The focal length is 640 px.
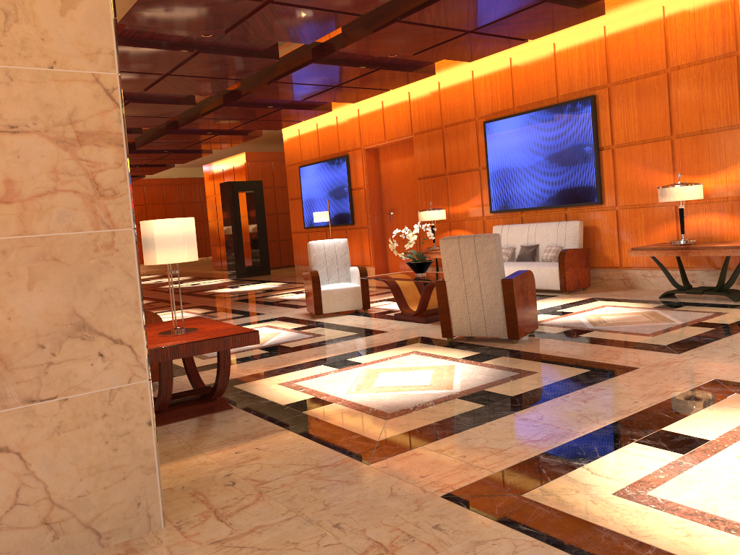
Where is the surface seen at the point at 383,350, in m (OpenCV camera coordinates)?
(0.12, 0.88, 5.68)

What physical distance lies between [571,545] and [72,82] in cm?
241

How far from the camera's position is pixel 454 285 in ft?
18.7

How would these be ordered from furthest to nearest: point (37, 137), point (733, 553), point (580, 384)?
point (580, 384) > point (37, 137) > point (733, 553)

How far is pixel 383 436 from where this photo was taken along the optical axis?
3407 millimetres

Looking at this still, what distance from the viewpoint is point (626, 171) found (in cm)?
826

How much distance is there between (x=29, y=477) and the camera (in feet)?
7.44

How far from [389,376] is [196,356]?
2.31 meters

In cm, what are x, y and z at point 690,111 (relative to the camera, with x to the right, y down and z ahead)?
(376, -165, 752)

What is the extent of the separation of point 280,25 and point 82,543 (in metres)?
5.56

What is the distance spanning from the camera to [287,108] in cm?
1142

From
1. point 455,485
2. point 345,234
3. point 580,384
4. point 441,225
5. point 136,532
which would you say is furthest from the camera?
point 345,234

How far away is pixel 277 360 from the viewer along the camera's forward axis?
566 cm

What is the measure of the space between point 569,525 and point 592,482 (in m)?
0.40

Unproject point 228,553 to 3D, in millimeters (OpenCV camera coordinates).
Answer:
(-506, 1083, 2295)

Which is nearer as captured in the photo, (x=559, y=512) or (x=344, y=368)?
(x=559, y=512)

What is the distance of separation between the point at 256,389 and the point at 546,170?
6.06 meters

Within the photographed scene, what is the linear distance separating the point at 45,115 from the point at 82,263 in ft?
1.80

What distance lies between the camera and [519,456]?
2.98 meters

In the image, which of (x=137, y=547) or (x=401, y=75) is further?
(x=401, y=75)

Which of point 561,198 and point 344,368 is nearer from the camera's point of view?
point 344,368

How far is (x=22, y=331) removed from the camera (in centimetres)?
226

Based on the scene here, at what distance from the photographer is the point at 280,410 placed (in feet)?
13.4
